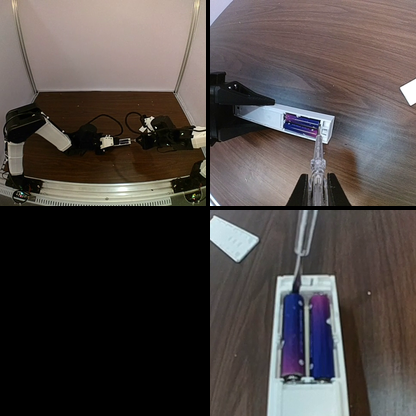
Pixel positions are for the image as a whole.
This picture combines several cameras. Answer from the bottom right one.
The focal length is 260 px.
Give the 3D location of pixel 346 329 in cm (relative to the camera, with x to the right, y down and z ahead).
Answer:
(1.7, 0.9, 13.4)

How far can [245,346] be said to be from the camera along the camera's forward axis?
0.166 metres

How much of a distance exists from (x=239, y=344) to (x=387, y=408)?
10.6 centimetres

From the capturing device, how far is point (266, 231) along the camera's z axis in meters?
0.230

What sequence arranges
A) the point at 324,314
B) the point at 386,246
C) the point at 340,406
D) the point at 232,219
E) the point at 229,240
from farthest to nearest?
the point at 232,219 → the point at 229,240 → the point at 386,246 → the point at 324,314 → the point at 340,406

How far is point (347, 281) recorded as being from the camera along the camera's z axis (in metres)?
0.151

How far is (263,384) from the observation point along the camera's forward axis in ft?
0.467

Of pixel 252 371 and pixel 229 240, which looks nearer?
pixel 252 371

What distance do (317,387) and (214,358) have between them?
10.9 cm

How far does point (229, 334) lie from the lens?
180 millimetres

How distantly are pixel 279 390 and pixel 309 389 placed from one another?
11 millimetres

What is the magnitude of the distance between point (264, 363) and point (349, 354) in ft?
0.173

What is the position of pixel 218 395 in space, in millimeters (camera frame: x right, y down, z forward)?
(-61, 53, 155)

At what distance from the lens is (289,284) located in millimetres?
130

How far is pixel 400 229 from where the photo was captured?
0.151 m

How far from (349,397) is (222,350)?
10.2 centimetres

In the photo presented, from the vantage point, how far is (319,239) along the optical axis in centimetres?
18.4

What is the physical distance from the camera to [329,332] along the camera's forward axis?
0.110 meters

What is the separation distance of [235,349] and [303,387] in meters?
0.089

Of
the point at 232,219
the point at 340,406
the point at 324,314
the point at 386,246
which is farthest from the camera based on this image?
the point at 232,219

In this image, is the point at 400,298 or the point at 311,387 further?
the point at 400,298

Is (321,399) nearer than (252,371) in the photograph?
Yes

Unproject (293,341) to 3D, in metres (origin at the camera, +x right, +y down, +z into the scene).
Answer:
(-0.008, 0.012, 0.106)
